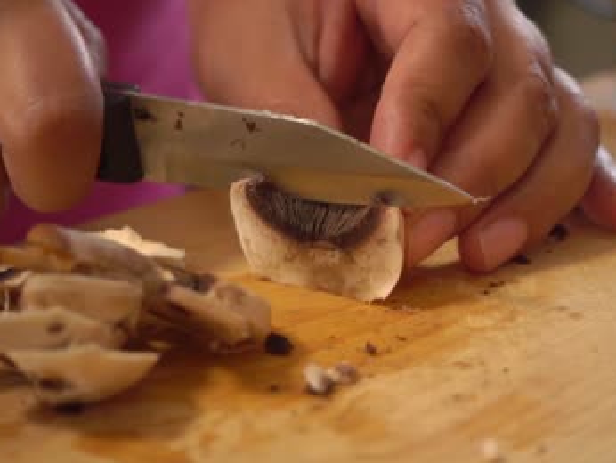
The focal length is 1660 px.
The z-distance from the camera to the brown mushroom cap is 42 cm.
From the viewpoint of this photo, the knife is 42 cm away.
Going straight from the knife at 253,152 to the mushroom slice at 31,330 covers 8 cm.
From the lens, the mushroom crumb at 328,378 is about 38 cm away.
